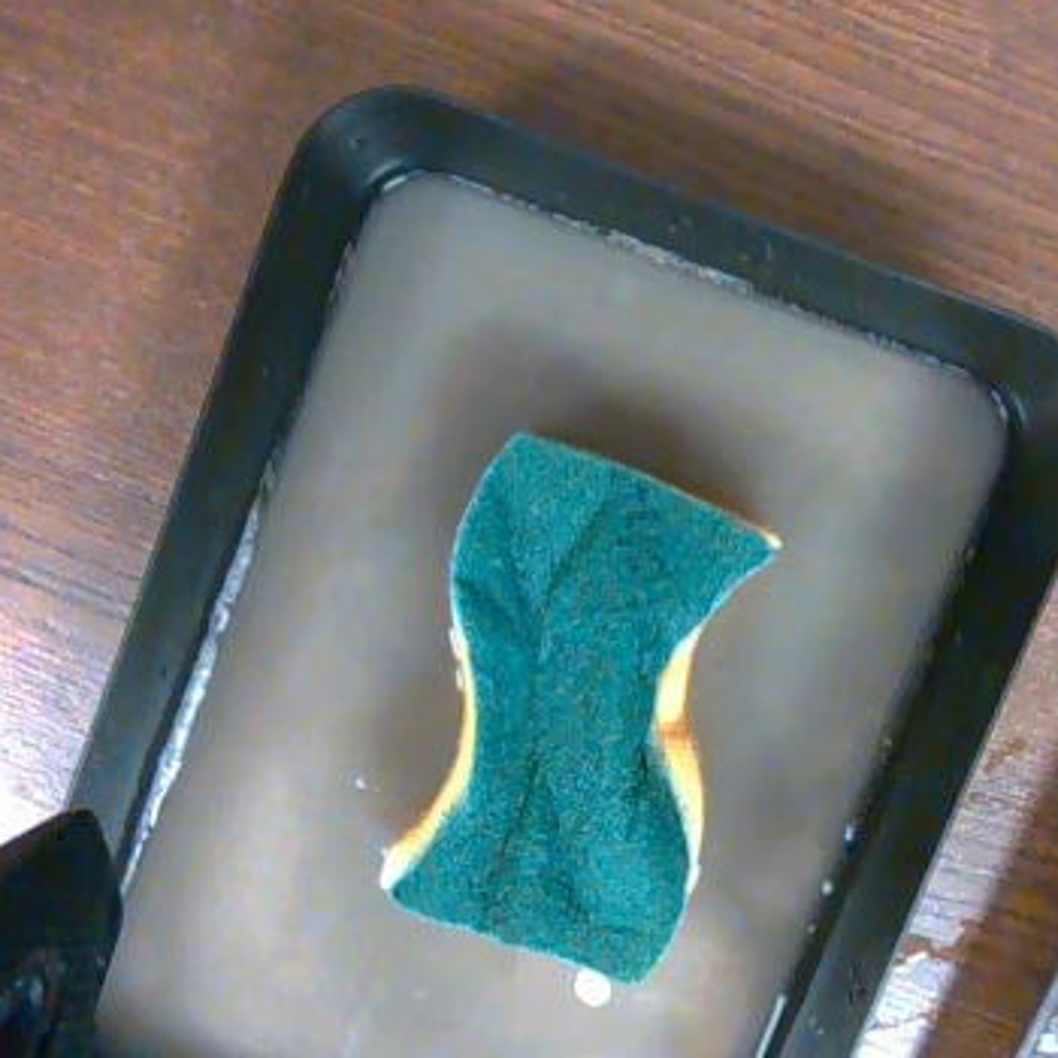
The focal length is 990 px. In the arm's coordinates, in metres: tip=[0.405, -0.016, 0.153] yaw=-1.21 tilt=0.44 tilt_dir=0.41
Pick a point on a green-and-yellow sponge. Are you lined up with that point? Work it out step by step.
Green-and-yellow sponge: pixel (545, 860)
Spot straight below the gripper: (612, 653)
Gap right in the picture ≈ -0.014 m
Gap up in the picture ≈ -0.048 m
Picture right, in the arm's axes = (cos(yaw), sin(yaw)) = (cos(-1.21), sin(-1.21)) = (0.353, -0.936)
Picture up, in the arm's axes = (-sin(yaw), cos(yaw)) = (0.936, 0.353)
Move = gap right · picture right + gap up · picture up = -0.014 · (0.353, -0.936) + (-0.048) · (0.936, 0.353) = (-0.050, -0.004) m
Goal = tip + move = (0.405, -0.016) + (-0.050, -0.004) = (0.355, -0.020) m
Length of the move = √((-0.050)² + (-0.004)²) = 0.050 m
Lined up (within 0.02 m)? 0.050 ≥ 0.02, so no
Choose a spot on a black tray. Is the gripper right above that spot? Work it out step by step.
Black tray: pixel (397, 134)
Spot straight below the gripper: (612, 653)
Gap right in the picture ≈ -0.050 m
Gap up in the picture ≈ 0.118 m
Picture right, in the arm's axes = (cos(yaw), sin(yaw)) = (cos(-1.21), sin(-1.21)) = (0.353, -0.936)
Picture up, in the arm's axes = (-sin(yaw), cos(yaw)) = (0.936, 0.353)
Move = gap right · picture right + gap up · picture up = -0.050 · (0.353, -0.936) + 0.118 · (0.936, 0.353) = (0.093, 0.088) m
Goal = tip + move = (0.405, -0.016) + (0.093, 0.088) = (0.498, 0.072) m
Length of the move = √(0.093² + 0.088²) = 0.128 m
Lined up (within 0.02 m)? 0.128 ≥ 0.02, so no
